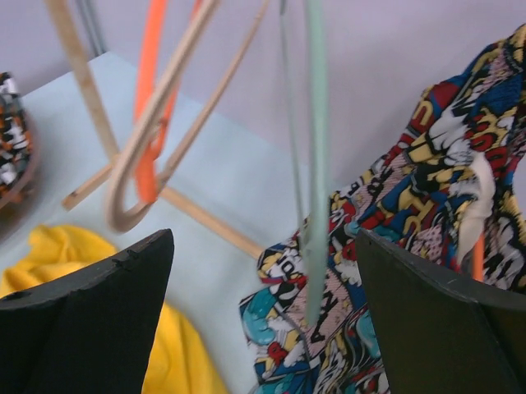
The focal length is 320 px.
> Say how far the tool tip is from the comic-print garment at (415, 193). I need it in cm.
24.0 centimeters
